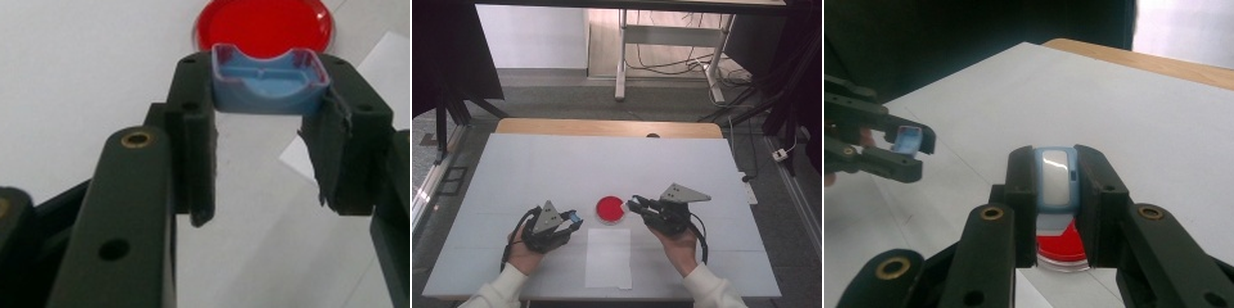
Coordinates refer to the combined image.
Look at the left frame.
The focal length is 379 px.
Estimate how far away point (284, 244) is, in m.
0.154
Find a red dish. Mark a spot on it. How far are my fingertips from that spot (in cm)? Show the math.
Where the fingertips would meet: at (251, 104), depth ≈ 10.8 cm
Red dish: at (263, 16), depth ≈ 21.8 cm
Forward = object depth - fingertip depth = 21.8 - 10.8 = 11.0 cm
Right of the fingertips ≈ 1.2 cm
Down from the fingertips ≈ -5.5 cm
Total distance = sqrt(forward^2 + right^2 + down^2) = sqrt(11.0^2 + 1.2^2 + (-5.5)^2) = 12.4 cm
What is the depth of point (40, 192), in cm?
17.7
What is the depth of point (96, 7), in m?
0.258
